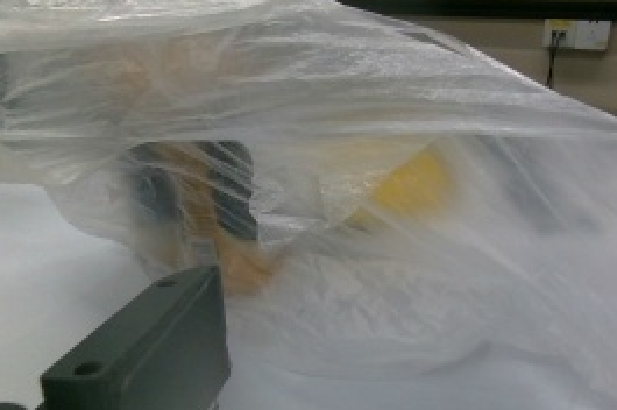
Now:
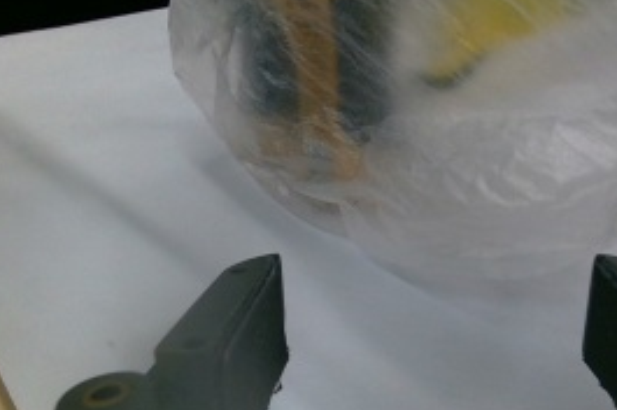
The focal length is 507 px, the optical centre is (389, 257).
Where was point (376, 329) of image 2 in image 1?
[271, 406]
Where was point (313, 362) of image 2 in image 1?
out of view
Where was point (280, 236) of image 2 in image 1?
hidden
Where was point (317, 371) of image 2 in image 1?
out of view
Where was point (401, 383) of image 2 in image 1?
out of view
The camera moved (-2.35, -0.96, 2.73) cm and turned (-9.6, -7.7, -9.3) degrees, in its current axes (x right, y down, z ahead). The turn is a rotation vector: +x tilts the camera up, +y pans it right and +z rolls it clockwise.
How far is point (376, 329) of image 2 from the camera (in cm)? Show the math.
In image 1: (271, 406)
Lens distortion: small
Corrected for the turn = (271, 406) rotated by (9.6, 7.7, 9.3) degrees = (329, 301)
Parallax in x = 329 − 376 = -47 px
Pixels from centre = 329 − 389 = -60 px
Depth = (focal length × move right − pixels from centre × move ahead) ÷ parallax = (507 × (-2.35) − (-60) × 2.73) ÷ (-47) = (-1191.45 − (-163.8)) ÷ (-47) = -1027.65 ÷ (-47) = 21.9 cm
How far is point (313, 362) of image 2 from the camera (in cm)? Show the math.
In image 1: out of view, so can't triangulate
Depth by eye ≈ 20.4 cm
